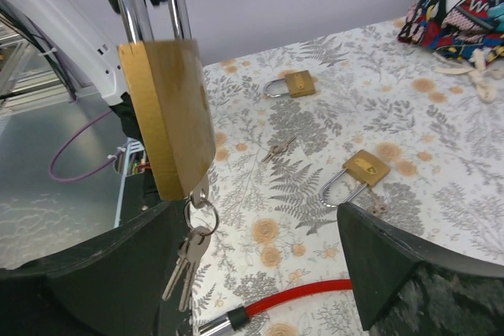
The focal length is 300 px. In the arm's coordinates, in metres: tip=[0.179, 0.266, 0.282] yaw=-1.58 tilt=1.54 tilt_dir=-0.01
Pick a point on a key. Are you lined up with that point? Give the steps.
Key: at (278, 148)
Where the gripper would land, going straight down: (299, 327)
Offset right in the picture ≈ -0.011 m
Offset up in the picture ≈ 0.284 m
Picture right, in the arm's axes = (cos(yaw), sin(yaw)) = (cos(-1.58), sin(-1.58)) = (-0.009, -1.000)
Picture up, in the arm's axes = (-sin(yaw), cos(yaw)) = (1.000, -0.009)
Move = offset right × picture right + offset up × picture up = -0.011 × (-0.009, -1.000) + 0.284 × (1.000, -0.009) = (0.284, 0.008) m
Target = tip + move = (0.179, 0.266) + (0.284, 0.008) = (0.463, 0.274) m
Distance to move = √(0.284² + 0.008²) = 0.284 m
Lined up (within 0.02 m)? 0.284 ≥ 0.02, so no
